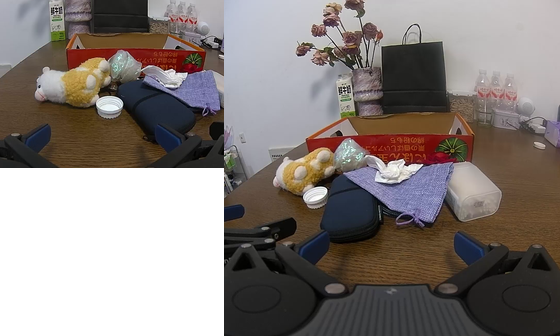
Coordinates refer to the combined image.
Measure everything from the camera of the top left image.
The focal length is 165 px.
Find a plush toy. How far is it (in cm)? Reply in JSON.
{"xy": [73, 83], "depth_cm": 23.9}
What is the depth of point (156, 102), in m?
0.22
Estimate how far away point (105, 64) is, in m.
0.28
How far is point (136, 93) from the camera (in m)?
0.25
